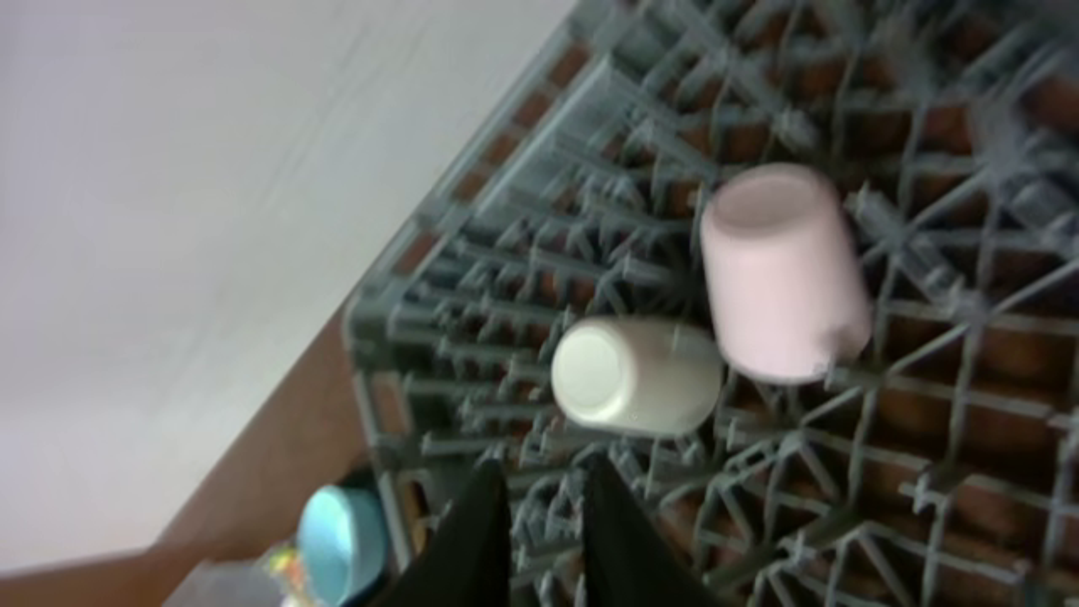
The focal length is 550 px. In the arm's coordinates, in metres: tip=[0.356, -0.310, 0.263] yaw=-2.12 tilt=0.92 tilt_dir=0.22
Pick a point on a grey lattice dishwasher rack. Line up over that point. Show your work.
Grey lattice dishwasher rack: pixel (867, 489)
Going straight down, the gripper lands at: (879, 436)
Gap right in the picture ≈ -0.007 m
Gap up in the picture ≈ -0.028 m
Picture right, in the arm's axes = (cos(yaw), sin(yaw)) = (cos(-2.12), sin(-2.12)) = (-0.522, -0.853)
Picture up, in the arm's axes = (-sin(yaw), cos(yaw)) = (0.853, -0.522)
Move = gap right × picture right + gap up × picture up = -0.007 × (-0.522, -0.853) + (-0.028) × (0.853, -0.522) = (-0.020, 0.021) m
Goal = tip + move = (0.356, -0.310) + (-0.020, 0.021) = (0.336, -0.289) m
Length of the move = √((-0.020)² + 0.021²) = 0.029 m
Lined up already (within 0.02 m)? 0.029 ≥ 0.02, so no
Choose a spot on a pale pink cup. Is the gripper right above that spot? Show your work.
Pale pink cup: pixel (788, 297)
Going straight down, the gripper lands at: (879, 436)
Gap right in the picture ≈ -0.010 m
Gap up in the picture ≈ 0.063 m
Picture right, in the arm's axes = (cos(yaw), sin(yaw)) = (cos(-2.12), sin(-2.12)) = (-0.522, -0.853)
Picture up, in the arm's axes = (-sin(yaw), cos(yaw)) = (0.853, -0.522)
Move = gap right × picture right + gap up × picture up = -0.010 × (-0.522, -0.853) + 0.063 × (0.853, -0.522) = (0.059, -0.024) m
Goal = tip + move = (0.356, -0.310) + (0.059, -0.024) = (0.415, -0.334) m
Length of the move = √(0.059² + (-0.024)²) = 0.064 m
Lined up (within 0.02 m)? 0.064 ≥ 0.02, so no
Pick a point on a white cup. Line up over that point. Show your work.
White cup: pixel (638, 365)
Going straight down, the gripper lands at: (879, 436)
Gap right in the picture ≈ -0.087 m
Gap up in the picture ≈ 0.036 m
Picture right, in the arm's axes = (cos(yaw), sin(yaw)) = (cos(-2.12), sin(-2.12)) = (-0.522, -0.853)
Picture up, in the arm's axes = (-sin(yaw), cos(yaw)) = (0.853, -0.522)
Move = gap right × picture right + gap up × picture up = -0.087 × (-0.522, -0.853) + 0.036 × (0.853, -0.522) = (0.076, 0.055) m
Goal = tip + move = (0.356, -0.310) + (0.076, 0.055) = (0.432, -0.255) m
Length of the move = √(0.076² + 0.055²) = 0.094 m
Lined up already (within 0.02 m)? 0.094 ≥ 0.02, so no
